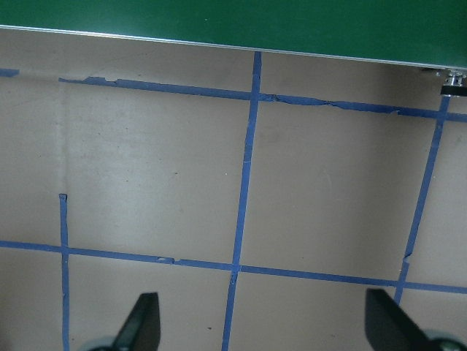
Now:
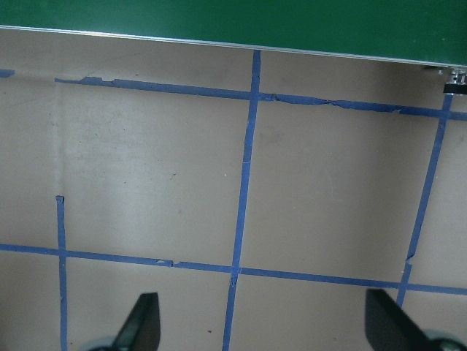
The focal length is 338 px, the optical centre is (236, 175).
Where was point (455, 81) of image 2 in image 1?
[452, 83]
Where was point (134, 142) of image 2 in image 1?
[136, 141]
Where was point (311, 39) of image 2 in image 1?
[311, 41]
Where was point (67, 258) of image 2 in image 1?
[70, 255]
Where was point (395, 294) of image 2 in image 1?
[393, 292]
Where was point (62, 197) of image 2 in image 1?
[65, 195]
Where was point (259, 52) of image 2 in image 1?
[260, 53]
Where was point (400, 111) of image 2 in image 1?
[398, 112]
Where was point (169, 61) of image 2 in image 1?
[171, 62]
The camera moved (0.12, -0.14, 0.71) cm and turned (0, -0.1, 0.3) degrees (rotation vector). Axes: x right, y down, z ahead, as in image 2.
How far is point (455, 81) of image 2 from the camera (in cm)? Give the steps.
In image 1: (452, 83)
Lens distortion: small
With the camera's turn undone = (452, 83) rotated by (0, 0.1, -0.3) degrees = (452, 82)
Parallax in x = 452 − 455 = -3 px, too small to triangulate
Depth by eye ≈ 37.2 cm
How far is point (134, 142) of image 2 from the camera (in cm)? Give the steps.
In image 1: (136, 141)
Lens distortion: small
With the camera's turn undone = (136, 141) rotated by (0, 0.1, -0.3) degrees = (136, 142)
Parallax in x = 136 − 134 = 2 px, too small to triangulate
Depth by eye ≈ 44.1 cm
